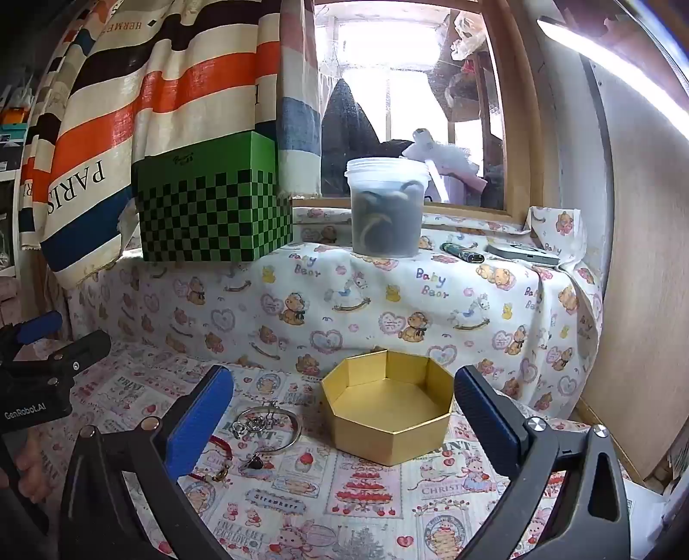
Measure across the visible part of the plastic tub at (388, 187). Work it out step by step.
Real size ≈ 7.7 cm
Edge pixels: (351, 206), (422, 209)
Size in the image = sqrt((422 - 351)^2 + (209 - 206)^2) = 71 px
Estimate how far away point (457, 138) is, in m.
0.45
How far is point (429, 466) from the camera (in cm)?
17.0
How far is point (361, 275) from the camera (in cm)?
26.6
